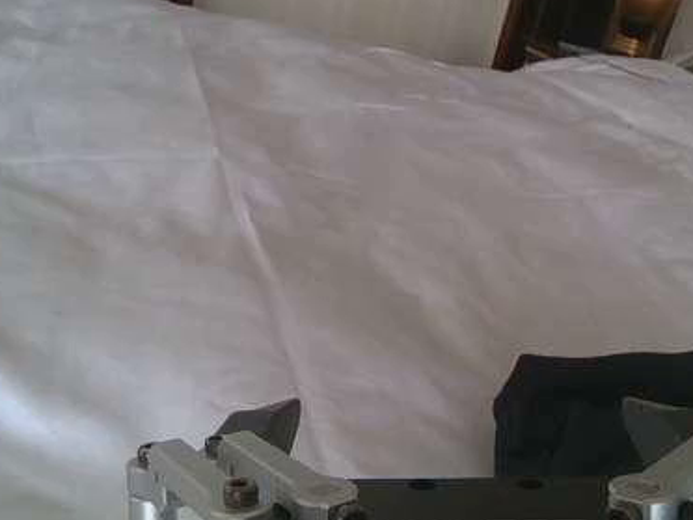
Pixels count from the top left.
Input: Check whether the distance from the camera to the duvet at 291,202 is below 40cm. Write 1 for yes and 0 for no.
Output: 0
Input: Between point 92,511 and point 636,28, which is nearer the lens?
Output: point 92,511
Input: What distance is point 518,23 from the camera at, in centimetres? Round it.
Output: 356
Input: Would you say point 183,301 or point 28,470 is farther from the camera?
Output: point 183,301
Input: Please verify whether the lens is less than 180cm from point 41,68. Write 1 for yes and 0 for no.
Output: 1
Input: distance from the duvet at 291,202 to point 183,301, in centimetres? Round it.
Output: 19
